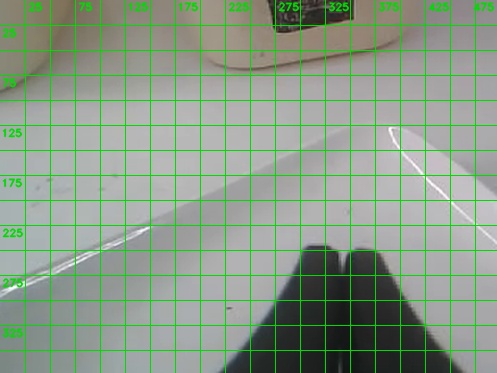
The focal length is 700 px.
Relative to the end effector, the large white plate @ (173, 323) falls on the left.
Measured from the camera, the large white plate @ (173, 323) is 316 millimeters away.
